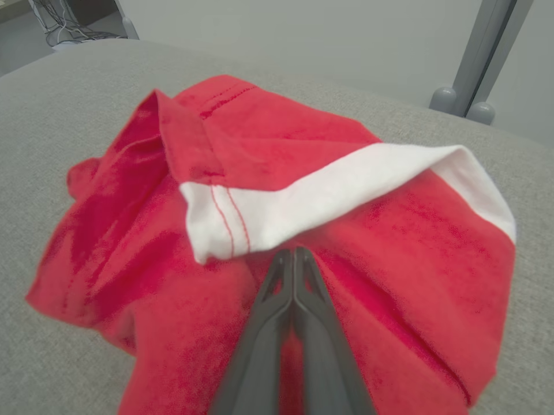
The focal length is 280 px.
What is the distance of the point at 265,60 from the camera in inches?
27.65

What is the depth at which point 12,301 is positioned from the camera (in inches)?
5.94

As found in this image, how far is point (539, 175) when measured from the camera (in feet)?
0.596

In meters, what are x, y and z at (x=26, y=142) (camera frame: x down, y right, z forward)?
(-0.058, -0.222, 0.257)

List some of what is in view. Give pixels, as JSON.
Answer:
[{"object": "garment", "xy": [391, 247]}]

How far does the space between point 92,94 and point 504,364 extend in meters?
0.397

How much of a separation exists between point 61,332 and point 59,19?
1.906 metres

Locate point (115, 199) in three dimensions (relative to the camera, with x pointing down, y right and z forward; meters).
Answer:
(-0.003, -0.057, 0.103)

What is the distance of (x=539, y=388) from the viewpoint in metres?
0.098

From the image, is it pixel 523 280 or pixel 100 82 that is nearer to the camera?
pixel 523 280

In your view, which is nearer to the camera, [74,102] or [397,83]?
[74,102]

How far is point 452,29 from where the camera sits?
0.441 meters

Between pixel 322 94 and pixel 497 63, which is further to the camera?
pixel 497 63

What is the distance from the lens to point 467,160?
10.8cm

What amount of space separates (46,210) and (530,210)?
306 millimetres

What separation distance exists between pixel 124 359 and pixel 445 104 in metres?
0.583

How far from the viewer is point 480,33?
42.3 cm

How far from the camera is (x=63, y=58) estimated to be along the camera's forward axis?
16.09 inches
